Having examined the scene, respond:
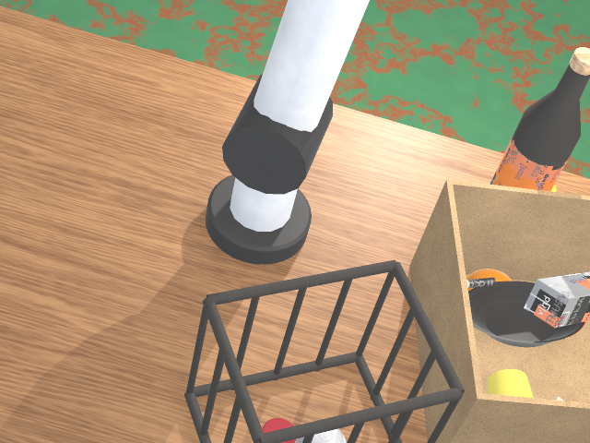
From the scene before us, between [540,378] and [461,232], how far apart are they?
8.06 inches

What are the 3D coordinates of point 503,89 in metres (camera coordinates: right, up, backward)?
(0.529, 0.333, -2.719)

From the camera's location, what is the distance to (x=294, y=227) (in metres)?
1.365

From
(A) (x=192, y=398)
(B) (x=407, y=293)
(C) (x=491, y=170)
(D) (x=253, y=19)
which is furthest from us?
(D) (x=253, y=19)

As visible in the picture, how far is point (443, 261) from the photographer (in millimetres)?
1251

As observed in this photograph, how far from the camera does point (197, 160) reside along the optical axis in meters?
1.457

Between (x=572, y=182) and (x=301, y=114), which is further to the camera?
(x=572, y=182)

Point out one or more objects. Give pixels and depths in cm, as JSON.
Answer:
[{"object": "battery", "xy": [481, 282], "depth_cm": 129.2}, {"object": "bottle", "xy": [547, 132], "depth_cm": 132.1}]

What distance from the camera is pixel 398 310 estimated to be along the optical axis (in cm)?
135.4

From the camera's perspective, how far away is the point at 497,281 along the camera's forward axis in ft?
4.309

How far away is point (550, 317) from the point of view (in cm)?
115.6

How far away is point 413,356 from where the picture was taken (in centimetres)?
131.2

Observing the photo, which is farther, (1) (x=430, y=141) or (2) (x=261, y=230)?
(1) (x=430, y=141)

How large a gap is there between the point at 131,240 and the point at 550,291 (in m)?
0.521

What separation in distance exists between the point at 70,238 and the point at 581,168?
1.588 metres

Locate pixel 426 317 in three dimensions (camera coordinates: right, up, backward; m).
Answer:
(0.136, -0.099, -1.107)

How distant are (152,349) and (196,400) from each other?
0.089 metres

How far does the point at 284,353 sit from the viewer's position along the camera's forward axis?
1.211m
